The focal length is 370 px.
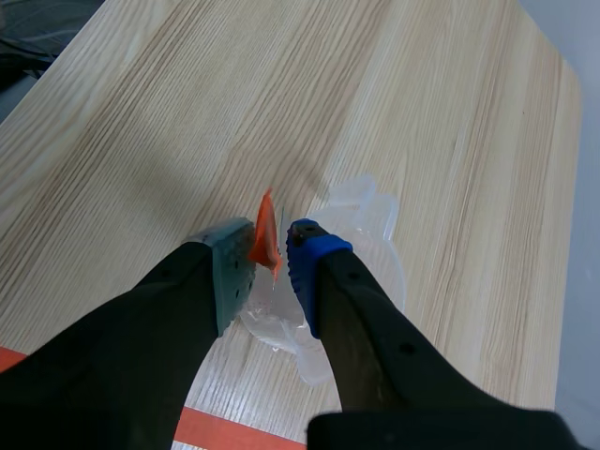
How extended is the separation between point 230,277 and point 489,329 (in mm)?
381

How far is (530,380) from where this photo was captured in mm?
419

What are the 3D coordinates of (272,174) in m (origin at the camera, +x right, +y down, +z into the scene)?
(-0.027, -0.038, 0.294)

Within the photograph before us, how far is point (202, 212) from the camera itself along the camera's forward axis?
0.858 ft

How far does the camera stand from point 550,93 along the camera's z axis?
0.552 metres

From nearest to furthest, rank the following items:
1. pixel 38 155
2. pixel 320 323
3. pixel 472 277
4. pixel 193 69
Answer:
pixel 320 323
pixel 38 155
pixel 193 69
pixel 472 277

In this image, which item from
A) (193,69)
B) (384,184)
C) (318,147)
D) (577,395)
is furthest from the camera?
(577,395)

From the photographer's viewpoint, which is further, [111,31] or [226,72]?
[226,72]

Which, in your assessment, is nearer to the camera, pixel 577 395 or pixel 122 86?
pixel 122 86

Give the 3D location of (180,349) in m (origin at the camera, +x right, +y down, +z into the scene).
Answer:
(-0.028, 0.028, 0.080)

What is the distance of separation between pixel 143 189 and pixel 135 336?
201mm

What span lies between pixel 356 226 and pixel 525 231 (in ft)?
0.901

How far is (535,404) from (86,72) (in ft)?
1.783

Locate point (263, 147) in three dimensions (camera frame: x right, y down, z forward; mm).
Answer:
(-34, -60, 295)

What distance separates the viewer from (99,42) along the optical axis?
245mm

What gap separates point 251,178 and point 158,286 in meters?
0.213

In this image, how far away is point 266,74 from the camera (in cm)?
30.7

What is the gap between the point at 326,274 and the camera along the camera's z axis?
0.091 m

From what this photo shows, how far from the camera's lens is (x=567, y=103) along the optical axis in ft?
1.890

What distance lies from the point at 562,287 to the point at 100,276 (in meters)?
0.539

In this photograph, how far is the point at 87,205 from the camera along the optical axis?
0.743 ft

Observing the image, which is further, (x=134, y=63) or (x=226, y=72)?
(x=226, y=72)

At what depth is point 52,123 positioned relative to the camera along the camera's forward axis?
22.4 cm
